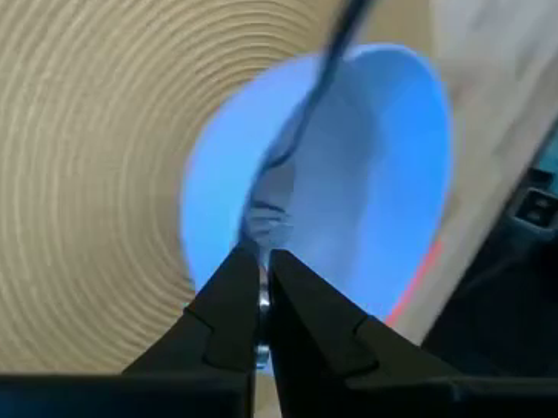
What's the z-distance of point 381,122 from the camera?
10.6 inches.
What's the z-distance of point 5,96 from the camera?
6.9 inches.
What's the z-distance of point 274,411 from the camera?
15.3 inches.
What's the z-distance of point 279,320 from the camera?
3.5 inches.
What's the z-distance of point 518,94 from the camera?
20.9 inches.
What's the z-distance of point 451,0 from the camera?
15.0 inches.
